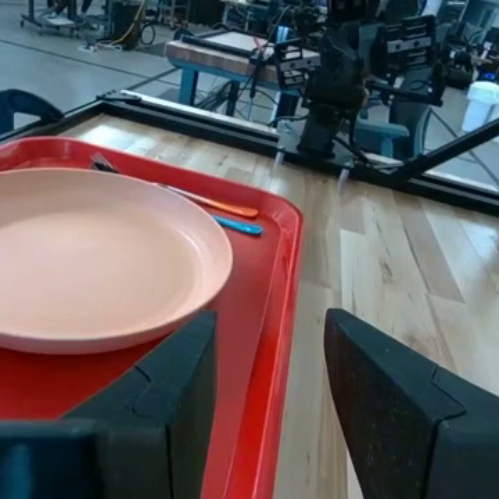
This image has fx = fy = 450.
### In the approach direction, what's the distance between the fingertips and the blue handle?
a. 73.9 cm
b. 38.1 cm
b

